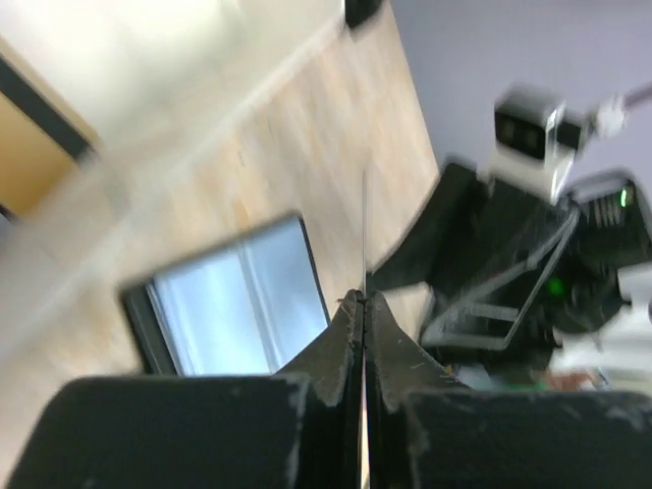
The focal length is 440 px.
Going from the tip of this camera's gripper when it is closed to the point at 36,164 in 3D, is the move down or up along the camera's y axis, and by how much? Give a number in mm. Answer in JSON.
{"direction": "up", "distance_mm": 51}

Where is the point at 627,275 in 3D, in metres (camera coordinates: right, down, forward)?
(0.276, 0.029, 0.379)

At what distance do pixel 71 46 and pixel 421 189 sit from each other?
0.459 metres

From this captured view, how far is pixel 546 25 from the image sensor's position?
22.34 inches

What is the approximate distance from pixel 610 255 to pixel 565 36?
1.301ft

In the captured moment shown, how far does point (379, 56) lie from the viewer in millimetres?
515

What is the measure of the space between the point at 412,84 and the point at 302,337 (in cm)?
42.8

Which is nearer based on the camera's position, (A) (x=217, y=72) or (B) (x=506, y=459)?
(B) (x=506, y=459)

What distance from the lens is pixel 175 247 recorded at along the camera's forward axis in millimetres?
247

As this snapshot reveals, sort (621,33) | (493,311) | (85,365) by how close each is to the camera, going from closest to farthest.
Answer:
1. (85,365)
2. (493,311)
3. (621,33)

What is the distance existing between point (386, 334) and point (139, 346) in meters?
0.159

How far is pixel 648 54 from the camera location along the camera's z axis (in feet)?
1.771

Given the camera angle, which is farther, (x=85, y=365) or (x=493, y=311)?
(x=493, y=311)

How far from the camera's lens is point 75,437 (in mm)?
33

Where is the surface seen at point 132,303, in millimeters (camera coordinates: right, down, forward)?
(-91, 28, 216)

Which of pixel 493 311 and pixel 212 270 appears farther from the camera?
pixel 493 311

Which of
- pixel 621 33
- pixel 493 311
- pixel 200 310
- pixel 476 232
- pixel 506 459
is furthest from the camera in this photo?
pixel 621 33

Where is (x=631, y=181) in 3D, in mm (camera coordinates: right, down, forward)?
(235, -48, 317)

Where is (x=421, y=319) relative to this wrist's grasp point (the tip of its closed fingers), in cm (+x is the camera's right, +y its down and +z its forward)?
(10.5, 7.3, 38.8)

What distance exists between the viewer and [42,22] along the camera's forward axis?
0.642 feet

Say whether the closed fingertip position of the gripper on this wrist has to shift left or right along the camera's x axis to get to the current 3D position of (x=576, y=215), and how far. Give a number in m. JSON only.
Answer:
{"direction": "right", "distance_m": 0.144}

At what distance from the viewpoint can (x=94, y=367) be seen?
0.204 m

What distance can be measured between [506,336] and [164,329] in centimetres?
21.0

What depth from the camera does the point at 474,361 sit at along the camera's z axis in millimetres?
516

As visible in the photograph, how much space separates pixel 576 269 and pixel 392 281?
7.01 inches

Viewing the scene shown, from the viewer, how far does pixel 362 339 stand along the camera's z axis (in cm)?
10.2

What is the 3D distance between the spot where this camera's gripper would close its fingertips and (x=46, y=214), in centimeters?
13.5
